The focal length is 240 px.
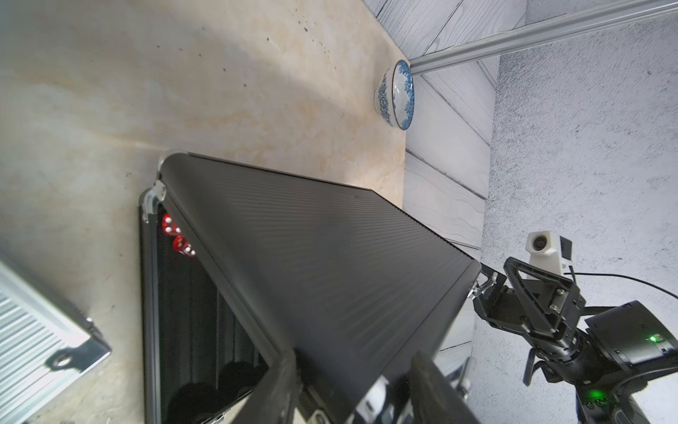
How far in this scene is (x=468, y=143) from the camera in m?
0.642

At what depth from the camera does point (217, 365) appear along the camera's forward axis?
24.6 cm

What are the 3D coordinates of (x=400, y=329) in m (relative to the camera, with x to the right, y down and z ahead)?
(0.027, 0.050, 0.123)

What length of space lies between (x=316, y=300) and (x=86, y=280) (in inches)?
7.37

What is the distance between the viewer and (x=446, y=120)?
648 millimetres

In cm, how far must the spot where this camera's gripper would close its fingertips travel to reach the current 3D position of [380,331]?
2.5

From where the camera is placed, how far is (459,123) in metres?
0.641

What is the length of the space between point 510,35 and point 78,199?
72.0 cm

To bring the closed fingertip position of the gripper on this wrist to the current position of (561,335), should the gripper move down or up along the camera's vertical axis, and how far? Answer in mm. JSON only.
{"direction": "down", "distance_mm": 58}

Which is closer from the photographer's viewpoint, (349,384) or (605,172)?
(349,384)

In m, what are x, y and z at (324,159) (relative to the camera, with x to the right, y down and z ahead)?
(-0.036, -0.098, 0.377)

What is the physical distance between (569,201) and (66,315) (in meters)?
0.814

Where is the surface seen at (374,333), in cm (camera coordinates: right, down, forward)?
(1.3, 4.8, 11.2)

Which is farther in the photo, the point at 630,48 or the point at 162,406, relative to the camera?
the point at 630,48

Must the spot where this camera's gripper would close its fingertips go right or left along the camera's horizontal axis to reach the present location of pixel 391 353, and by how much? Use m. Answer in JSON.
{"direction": "right", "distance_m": 0.020}

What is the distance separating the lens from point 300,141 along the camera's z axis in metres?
0.331

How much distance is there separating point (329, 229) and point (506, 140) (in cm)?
64.4

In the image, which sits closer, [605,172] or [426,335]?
[426,335]

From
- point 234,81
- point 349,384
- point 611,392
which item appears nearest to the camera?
point 349,384

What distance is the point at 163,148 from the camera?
8.01 inches

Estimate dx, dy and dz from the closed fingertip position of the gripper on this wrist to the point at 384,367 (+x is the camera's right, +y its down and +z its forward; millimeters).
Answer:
(15, 5, 3)

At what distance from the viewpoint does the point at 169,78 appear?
202 millimetres

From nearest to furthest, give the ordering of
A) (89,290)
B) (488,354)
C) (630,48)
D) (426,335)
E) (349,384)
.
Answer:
(349,384), (426,335), (89,290), (630,48), (488,354)

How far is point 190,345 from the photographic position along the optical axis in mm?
223

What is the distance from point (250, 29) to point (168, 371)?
329 mm

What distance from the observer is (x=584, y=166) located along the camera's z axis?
542 millimetres

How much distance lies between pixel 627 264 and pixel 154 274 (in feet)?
2.730
